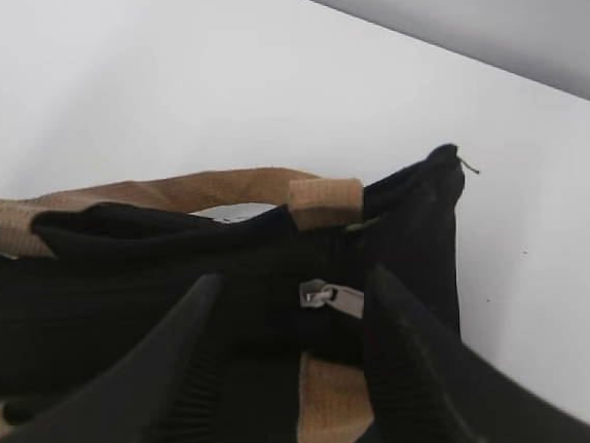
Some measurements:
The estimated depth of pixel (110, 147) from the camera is 379 millimeters.
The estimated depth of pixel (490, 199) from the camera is 324 millimeters.
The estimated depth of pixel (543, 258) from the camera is 306 millimeters.
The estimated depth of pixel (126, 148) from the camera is 377 millimeters.
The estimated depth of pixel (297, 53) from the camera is 388 millimeters.
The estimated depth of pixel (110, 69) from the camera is 403 millimeters.
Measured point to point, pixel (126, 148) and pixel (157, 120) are 31 millimeters apart.
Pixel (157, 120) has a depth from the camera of 384 millimeters.
